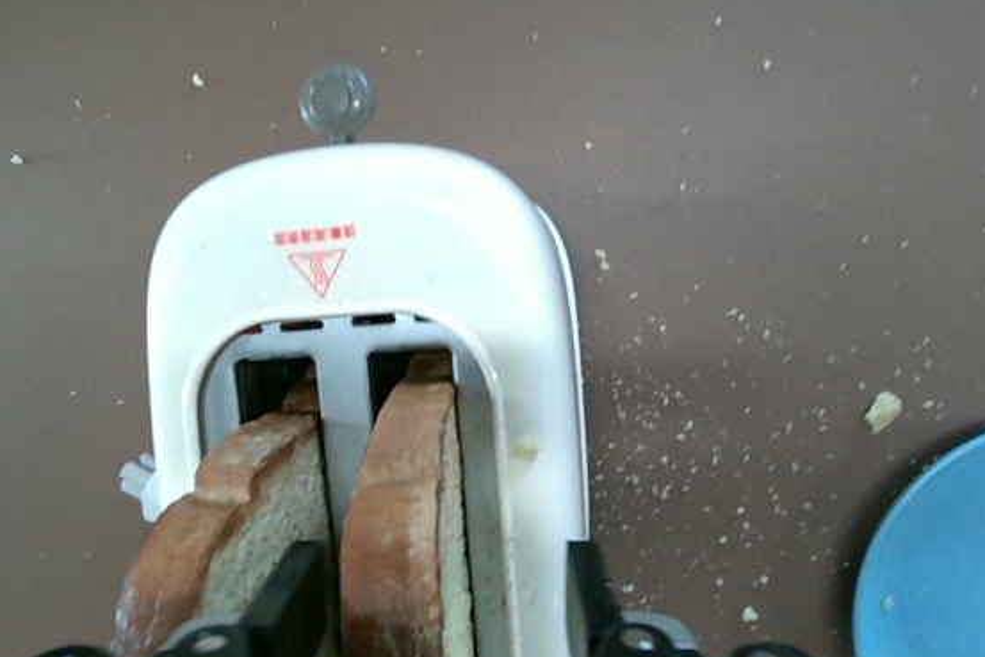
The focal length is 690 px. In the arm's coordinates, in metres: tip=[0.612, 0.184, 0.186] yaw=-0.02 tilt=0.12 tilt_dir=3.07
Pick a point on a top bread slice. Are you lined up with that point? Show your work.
Top bread slice: pixel (403, 568)
Spot straight below the gripper: (443, 574)
Offset right in the image: about -0.001 m
Offset up in the image: about 0.017 m
Image right, in the arm's axes = (cos(yaw), sin(yaw)) = (cos(-0.02), sin(-0.02)) = (1.000, -0.020)
Image up, in the arm's axes = (-sin(yaw), cos(yaw)) = (0.020, 1.000)
Move = offset right * image right + offset up * image up = -0.001 * (1.000, -0.020) + 0.017 * (0.020, 1.000) = (-0.001, 0.017) m
Goal = tip + move = (0.612, 0.184) + (-0.001, 0.017) = (0.611, 0.201) m
Distance to move = sqrt((-0.001)^2 + 0.017^2) = 0.017 m
Lined up (within 0.02 m)? 0.017 < 0.02, so yes
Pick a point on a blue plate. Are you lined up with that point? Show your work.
Blue plate: pixel (953, 586)
Spot straight below the gripper: (443, 574)
Offset right in the image: about 0.213 m
Offset up in the image: about -0.087 m
Image right, in the arm's axes = (cos(yaw), sin(yaw)) = (cos(-0.02), sin(-0.02)) = (1.000, -0.020)
Image up, in the arm's axes = (-sin(yaw), cos(yaw)) = (0.020, 1.000)
Move = offset right * image right + offset up * image up = 0.213 * (1.000, -0.020) + (-0.087) * (0.020, 1.000) = (0.211, -0.091) m
Goal = tip + move = (0.612, 0.184) + (0.211, -0.091) = (0.823, 0.093) m
Distance to move = sqrt(0.211^2 + (-0.091)^2) = 0.230 m
Lined up (within 0.02 m)? 0.230 >= 0.02, so no
